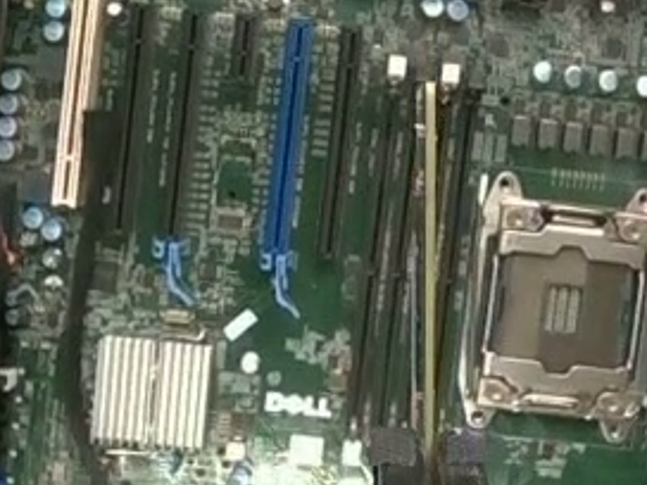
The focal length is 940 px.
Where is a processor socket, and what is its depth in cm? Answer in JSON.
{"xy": [567, 274], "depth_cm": 37.1}
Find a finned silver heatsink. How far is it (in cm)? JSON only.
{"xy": [148, 381], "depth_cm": 36.6}
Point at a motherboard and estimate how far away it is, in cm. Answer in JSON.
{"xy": [265, 155], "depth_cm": 37.0}
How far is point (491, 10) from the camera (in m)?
0.370
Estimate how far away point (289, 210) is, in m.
0.367
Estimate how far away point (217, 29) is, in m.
0.367
